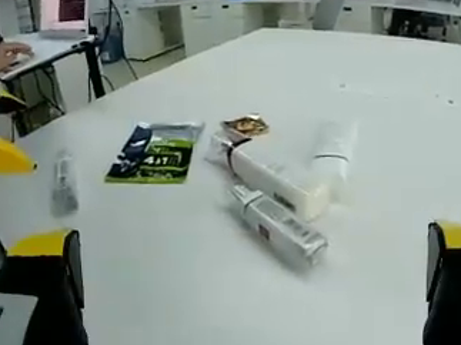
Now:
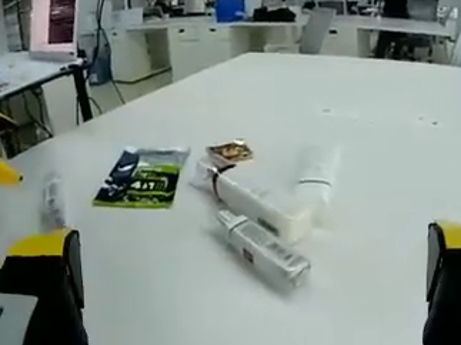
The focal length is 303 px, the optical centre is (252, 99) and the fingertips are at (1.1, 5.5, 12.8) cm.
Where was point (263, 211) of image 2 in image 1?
[279, 187]
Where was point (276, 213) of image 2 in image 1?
[292, 188]
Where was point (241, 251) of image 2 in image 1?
[257, 227]
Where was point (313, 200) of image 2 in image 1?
[330, 175]
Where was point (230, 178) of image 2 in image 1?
[245, 153]
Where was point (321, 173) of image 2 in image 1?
[338, 148]
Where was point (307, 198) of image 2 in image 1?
[324, 174]
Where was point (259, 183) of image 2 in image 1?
[275, 158]
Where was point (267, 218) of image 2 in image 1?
[283, 194]
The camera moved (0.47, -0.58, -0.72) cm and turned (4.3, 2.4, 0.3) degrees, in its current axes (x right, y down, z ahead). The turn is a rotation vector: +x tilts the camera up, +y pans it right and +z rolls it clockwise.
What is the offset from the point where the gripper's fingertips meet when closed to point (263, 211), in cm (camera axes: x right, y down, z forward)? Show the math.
Same point in image 1: (279, 187)
Lens distortion: small
With the camera's turn undone = (279, 187) rotated by (-4.3, -2.4, -0.3) degrees = (267, 212)
Parallax in x = 267 − 263 = 4 px, too small to triangulate
Depth by eye ≈ 29.1 cm
Right of the camera ≈ 1.1 cm
Down from the camera ≈ 11.4 cm
Offset = (right, down, depth) − fingertips = (1.1, 11.4, 29.1) − (1.1, 5.5, 12.8) = (0.0, 5.9, 16.3) cm
Between the fingers? no
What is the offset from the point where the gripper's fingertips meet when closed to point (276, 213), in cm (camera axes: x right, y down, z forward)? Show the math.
Same point in image 1: (292, 188)
Lens distortion: small
With the camera's turn undone = (292, 188) rotated by (-4.3, -2.4, -0.3) degrees = (281, 213)
Parallax in x = 281 − 276 = 5 px, too small to triangulate
Depth by eye ≈ 27.9 cm
Right of the camera ≈ 2.3 cm
Down from the camera ≈ 11.1 cm
Offset = (right, down, depth) − fingertips = (2.3, 11.1, 27.9) − (1.1, 5.5, 12.8) = (1.2, 5.6, 15.1) cm
Between the fingers? no
